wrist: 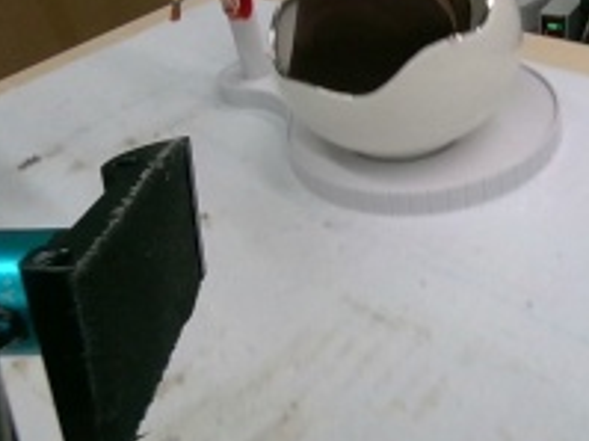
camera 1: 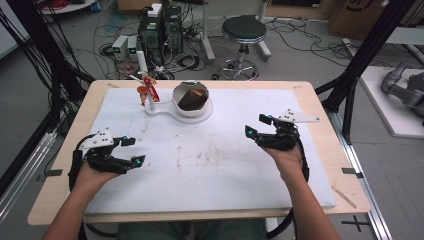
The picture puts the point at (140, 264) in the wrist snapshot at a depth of 8.6 cm.
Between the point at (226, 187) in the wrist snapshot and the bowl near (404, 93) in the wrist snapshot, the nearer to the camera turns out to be the bowl near (404, 93) in the wrist snapshot.
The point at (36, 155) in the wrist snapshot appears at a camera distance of 47.4 cm.
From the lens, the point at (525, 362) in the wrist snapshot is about 24.8 cm away.
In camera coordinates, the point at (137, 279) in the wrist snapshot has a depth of 8.5 cm.
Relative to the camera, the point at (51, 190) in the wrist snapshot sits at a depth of 43.1 cm.
